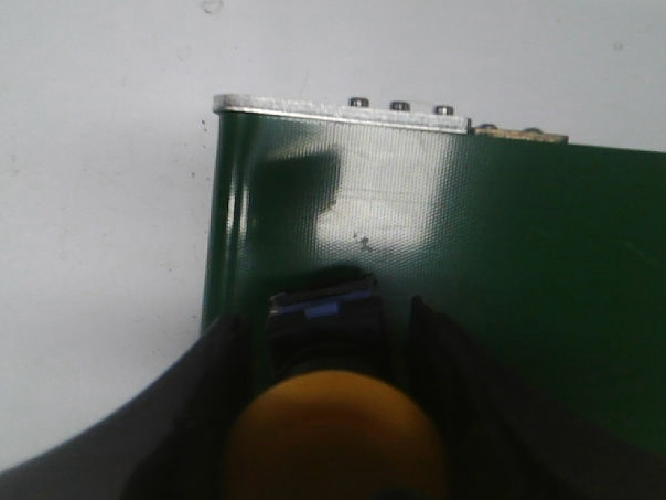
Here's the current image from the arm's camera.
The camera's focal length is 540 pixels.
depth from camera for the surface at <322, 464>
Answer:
About 9.5 centimeters.
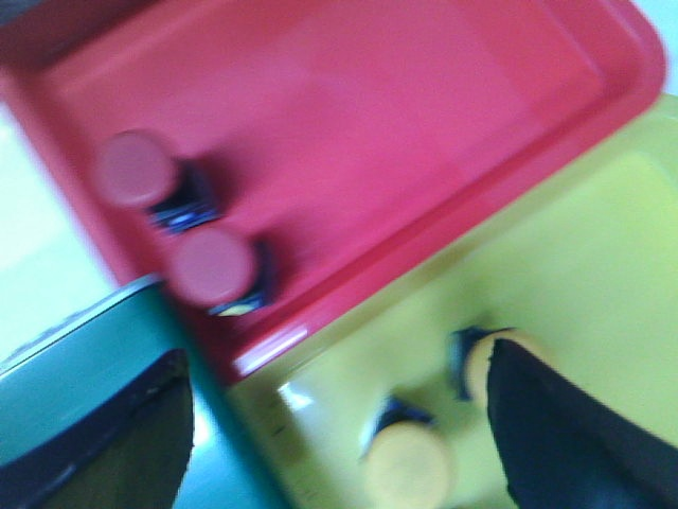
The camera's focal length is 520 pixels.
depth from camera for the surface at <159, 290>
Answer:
About 24.9 centimeters.
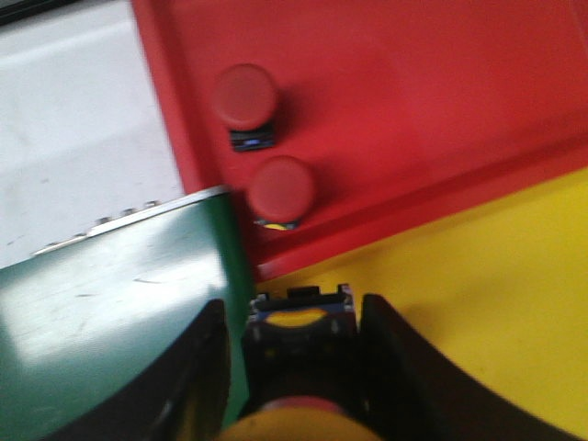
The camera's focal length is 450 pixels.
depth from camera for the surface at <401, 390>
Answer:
About 8.0 centimeters.
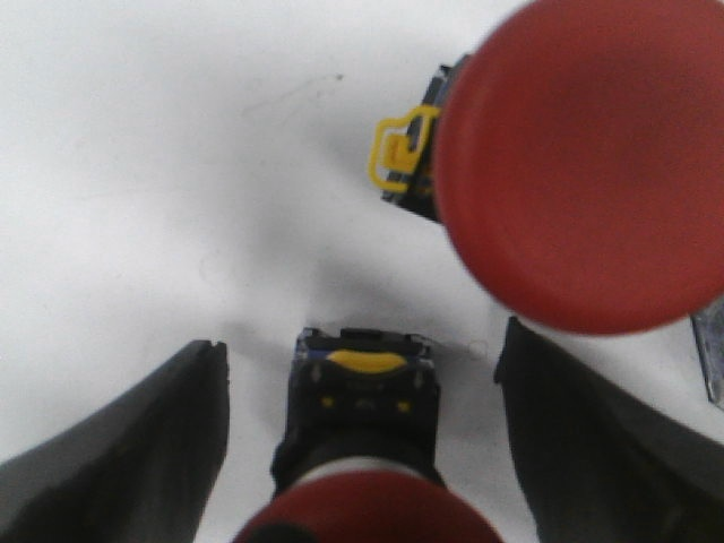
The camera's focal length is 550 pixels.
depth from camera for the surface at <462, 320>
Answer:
About 14.1 centimeters.
